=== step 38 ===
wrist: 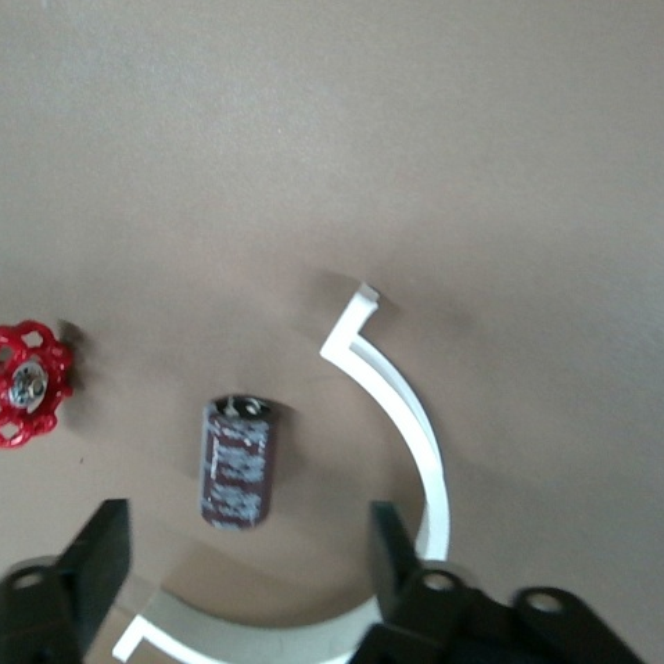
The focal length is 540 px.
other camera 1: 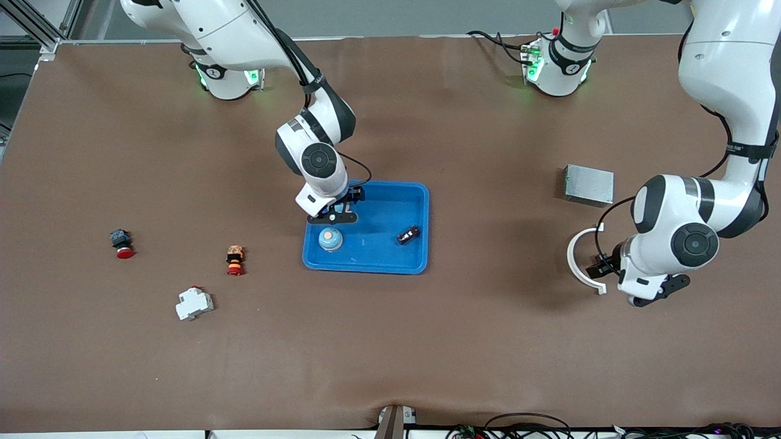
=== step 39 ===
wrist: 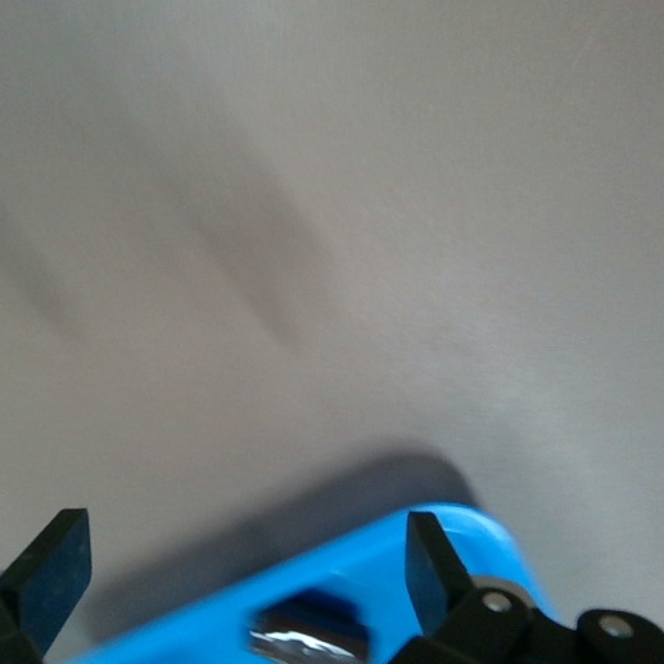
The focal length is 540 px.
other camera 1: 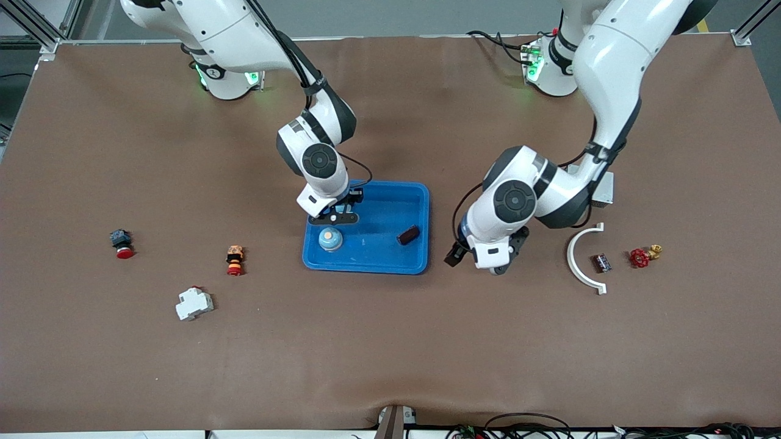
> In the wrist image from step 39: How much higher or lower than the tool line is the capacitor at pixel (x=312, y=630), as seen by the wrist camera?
Down by 91 mm
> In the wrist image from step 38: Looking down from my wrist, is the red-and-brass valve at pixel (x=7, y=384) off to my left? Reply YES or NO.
YES
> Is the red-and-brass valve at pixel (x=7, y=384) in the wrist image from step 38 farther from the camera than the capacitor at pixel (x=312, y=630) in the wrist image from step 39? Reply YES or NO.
NO
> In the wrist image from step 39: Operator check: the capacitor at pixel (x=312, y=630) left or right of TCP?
Right
